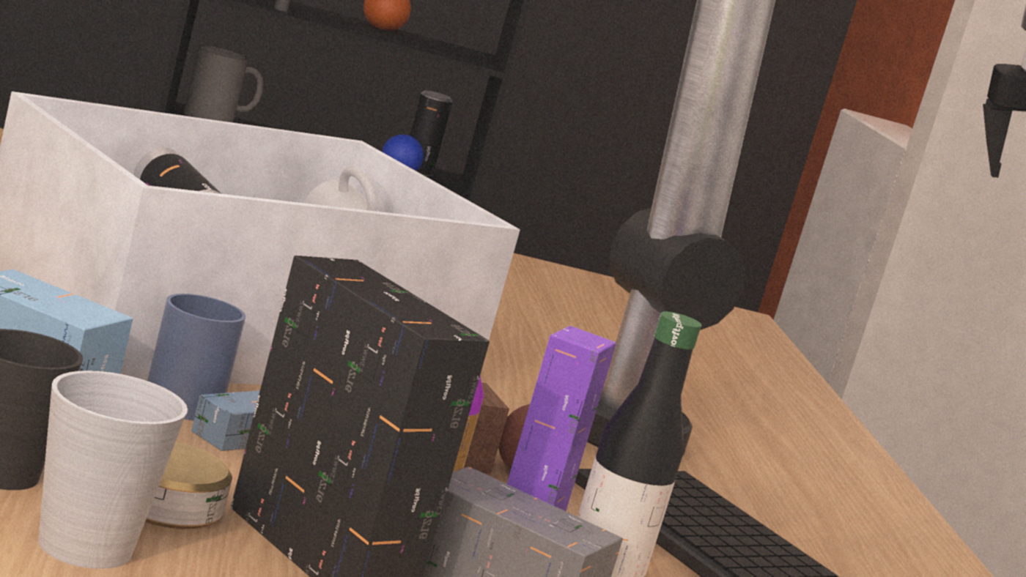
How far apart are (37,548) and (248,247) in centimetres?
43.9

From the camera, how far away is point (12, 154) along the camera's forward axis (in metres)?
1.688

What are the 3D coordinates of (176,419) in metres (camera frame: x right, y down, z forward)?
(-0.217, 0.085, 1.158)

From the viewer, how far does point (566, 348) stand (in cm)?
129.0

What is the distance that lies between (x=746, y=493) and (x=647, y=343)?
170 millimetres

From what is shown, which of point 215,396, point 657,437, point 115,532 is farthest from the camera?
point 215,396

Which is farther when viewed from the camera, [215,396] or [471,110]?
[471,110]

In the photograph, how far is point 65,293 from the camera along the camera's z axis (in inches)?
57.08

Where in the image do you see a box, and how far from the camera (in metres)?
(514,535), 1.244 metres

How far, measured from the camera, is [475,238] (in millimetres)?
1697

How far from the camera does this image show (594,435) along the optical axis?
1.700 metres

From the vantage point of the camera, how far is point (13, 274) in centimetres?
145.9

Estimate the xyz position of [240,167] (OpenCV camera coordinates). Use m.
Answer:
(-0.284, -0.126, 1.863)

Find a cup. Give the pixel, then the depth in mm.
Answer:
[104, 464], 1140 mm

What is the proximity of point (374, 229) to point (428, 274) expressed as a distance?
8.2cm

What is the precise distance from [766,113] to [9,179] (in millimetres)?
2816

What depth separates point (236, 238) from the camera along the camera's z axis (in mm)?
1544

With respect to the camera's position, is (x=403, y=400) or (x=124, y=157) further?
(x=124, y=157)

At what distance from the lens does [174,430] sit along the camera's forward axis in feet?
3.809
